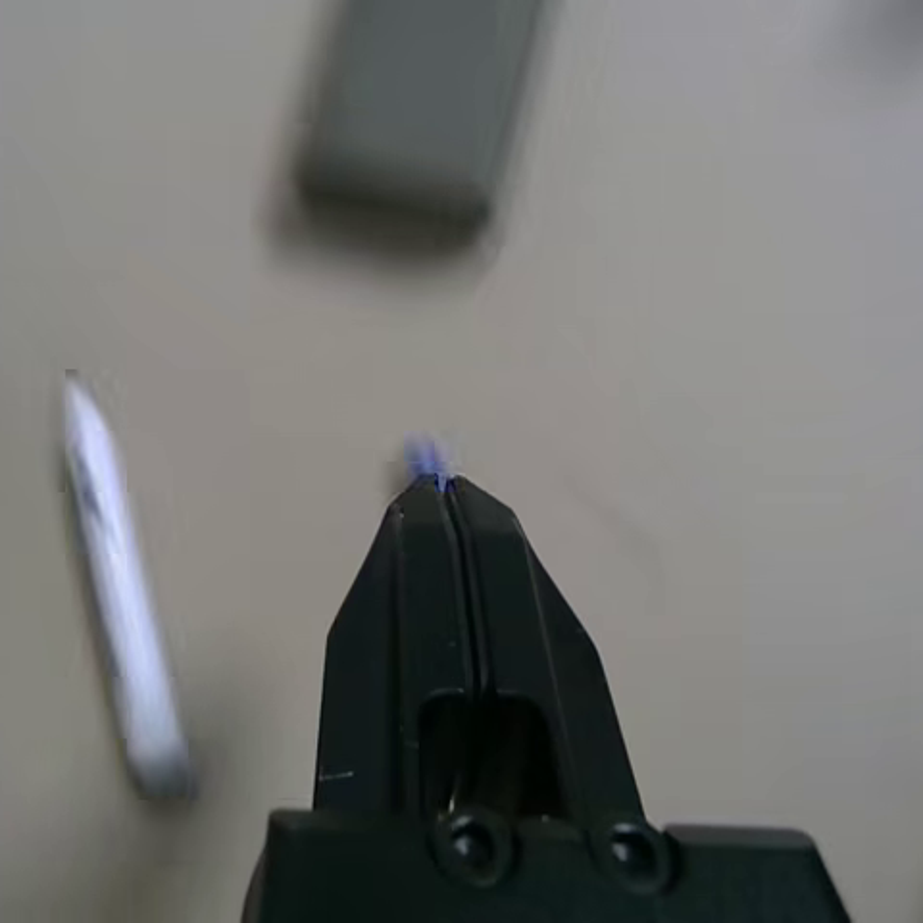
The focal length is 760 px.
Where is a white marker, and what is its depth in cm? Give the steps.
Pixel: (145, 697)
Edges: (70, 375), (166, 797)
Size in the image = sqrt((166 - 70)**2 + (797 - 375)**2) = 433 px
Actual size ~ 12.7 cm
Depth = focal length * actual size / size in the image = 760 * 12.7 / 433 = 22.3 cm
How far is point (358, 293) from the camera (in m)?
0.230
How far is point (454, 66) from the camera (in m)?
0.213
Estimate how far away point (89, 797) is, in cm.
20.9
